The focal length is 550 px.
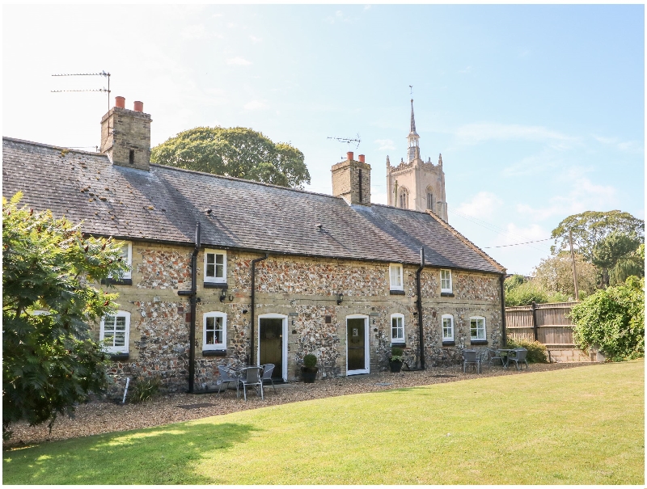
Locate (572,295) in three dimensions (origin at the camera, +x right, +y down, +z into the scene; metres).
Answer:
(20.17, 4.13, 44.72)

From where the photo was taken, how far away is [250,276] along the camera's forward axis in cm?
1709

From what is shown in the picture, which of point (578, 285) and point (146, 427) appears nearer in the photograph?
point (146, 427)

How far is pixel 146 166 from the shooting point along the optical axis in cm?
1869

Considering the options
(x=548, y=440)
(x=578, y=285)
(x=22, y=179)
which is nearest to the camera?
(x=548, y=440)

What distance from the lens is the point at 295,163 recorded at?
1463 inches

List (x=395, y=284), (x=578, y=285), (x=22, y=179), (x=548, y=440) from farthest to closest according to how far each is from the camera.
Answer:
(x=578, y=285), (x=395, y=284), (x=22, y=179), (x=548, y=440)

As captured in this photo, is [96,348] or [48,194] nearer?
[96,348]

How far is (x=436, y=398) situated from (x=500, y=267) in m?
13.7

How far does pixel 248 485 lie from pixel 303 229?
46.6 ft

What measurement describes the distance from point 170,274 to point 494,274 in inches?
584

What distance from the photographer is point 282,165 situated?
121 ft

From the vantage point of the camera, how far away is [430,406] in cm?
1105

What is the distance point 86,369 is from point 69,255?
2085 mm

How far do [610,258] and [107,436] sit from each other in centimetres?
4848

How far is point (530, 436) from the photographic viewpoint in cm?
798

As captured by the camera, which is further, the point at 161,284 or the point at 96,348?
the point at 161,284

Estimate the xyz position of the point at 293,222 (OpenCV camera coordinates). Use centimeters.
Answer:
(-110, -79, 1998)

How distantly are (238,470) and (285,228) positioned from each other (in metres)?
13.0

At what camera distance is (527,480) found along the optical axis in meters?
5.95

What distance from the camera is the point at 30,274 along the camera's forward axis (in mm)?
8500

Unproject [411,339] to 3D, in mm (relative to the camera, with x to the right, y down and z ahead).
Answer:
(3305, 3595, 20766)

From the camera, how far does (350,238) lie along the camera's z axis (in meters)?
20.7
